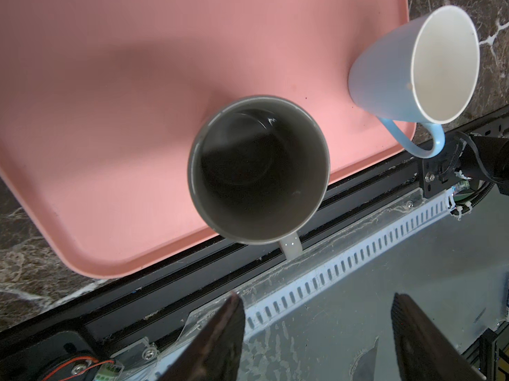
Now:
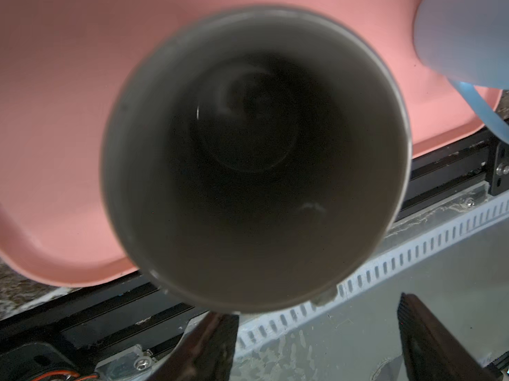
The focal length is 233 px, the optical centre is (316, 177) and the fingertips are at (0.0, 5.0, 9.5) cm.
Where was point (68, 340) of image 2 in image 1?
[89, 332]
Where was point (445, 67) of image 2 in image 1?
[369, 108]
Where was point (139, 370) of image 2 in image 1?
[147, 360]
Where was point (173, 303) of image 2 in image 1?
[175, 298]
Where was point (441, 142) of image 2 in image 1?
[375, 160]
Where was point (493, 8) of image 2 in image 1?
[382, 77]
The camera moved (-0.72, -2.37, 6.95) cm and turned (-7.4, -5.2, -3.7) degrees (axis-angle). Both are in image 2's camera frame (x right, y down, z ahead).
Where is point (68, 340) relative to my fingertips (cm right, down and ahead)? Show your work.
Same point in image 1: (89, 332)
Lens distortion: small
Without the rotation = (89, 332) rotated by (7.4, 5.2, 3.7) degrees = (133, 270)
Disparity in y = 270 − 340 = -70 px
Pixels from centre = 270 − 177 = 93 px
Depth = (focal length × move down − pixels from centre × move ahead) / disparity = (233 × (-2.37) − 93 × 6.95) / (-70) = (-552.21 − 646.35) / (-70) = -1198.56 / (-70) = 17.1 cm
Right of the camera ≈ -18.3 cm
Down from the camera ≈ 11.2 cm
Offset = (right, down, depth) − fingertips = (-18.3, 11.2, 17.1) − (0.0, 5.0, 9.5) = (-18.3, 6.2, 7.6) cm
Would the fingertips close on that exact spot? no
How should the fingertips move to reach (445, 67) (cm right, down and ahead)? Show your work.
Same point in image 1: (369, 108)
Lens distortion: small
Without the rotation = (369, 108) rotated by (7.4, 5.2, 3.7) degrees = (401, 76)
Disparity in x = 401 − 445 = -44 px
Pixels from centre = 401 − 316 = 85 px
Depth = (focal length × move right − pixels from centre × move ahead) / disparity = (233 × (-0.72) − 85 × 6.95) / (-44) = (-167.76 − 590.75) / (-44) = -758.51 / (-44) = 17.2 cm
Right of the camera ≈ 9.5 cm
Down from the camera ≈ -7.7 cm
Offset = (right, down, depth) − fingertips = (9.5, -7.7, 17.2) − (0.0, 5.0, 9.5) = (9.5, -12.7, 7.7) cm
Would the fingertips close on that exact spot? no
